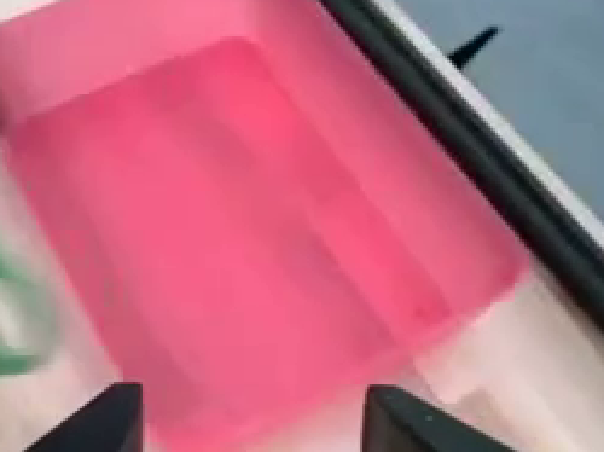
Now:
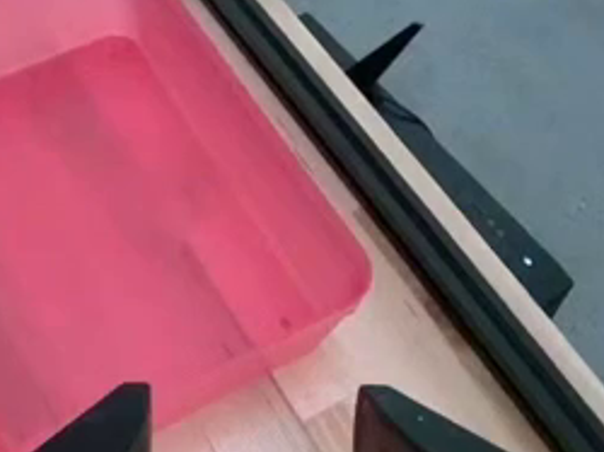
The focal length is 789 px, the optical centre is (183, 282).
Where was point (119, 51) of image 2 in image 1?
[240, 52]
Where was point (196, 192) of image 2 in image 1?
[324, 188]
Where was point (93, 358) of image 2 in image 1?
[234, 349]
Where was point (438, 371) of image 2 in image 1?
[576, 361]
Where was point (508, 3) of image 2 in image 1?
[560, 11]
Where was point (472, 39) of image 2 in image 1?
[524, 47]
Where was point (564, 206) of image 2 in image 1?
out of view
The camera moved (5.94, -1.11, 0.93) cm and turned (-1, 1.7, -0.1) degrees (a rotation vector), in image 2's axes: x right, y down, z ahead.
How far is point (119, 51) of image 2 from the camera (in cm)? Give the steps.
Same point in image 1: (240, 52)
Lens distortion: small
Corrected for the turn = (240, 52) rotated by (1, -1.7, 0.1) degrees = (217, 37)
Parallax in x = 217 - 119 = 98 px
Pixels from centre = 217 - 183 = 34 px
Depth = (focal length * move right - pixels from centre * move ahead) / parallax = (789 * 5.94 - 34 * 0.93) / 98 = (4686.66 - 31.62) / 98 = 4655.04 / 98 = 47.5 cm
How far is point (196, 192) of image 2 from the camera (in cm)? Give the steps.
Same point in image 1: (324, 188)
Lens distortion: small
Corrected for the turn = (324, 188) rotated by (1, -1.7, 0.1) degrees = (300, 175)
Parallax in x = 300 - 196 = 104 px
Pixels from centre = 300 - 183 = 117 px
Depth = (focal length * move right - pixels from centre * move ahead) / parallax = (789 * 5.94 - 117 * 0.93) / 104 = (4686.66 - 108.81) / 104 = 4577.85 / 104 = 44.0 cm
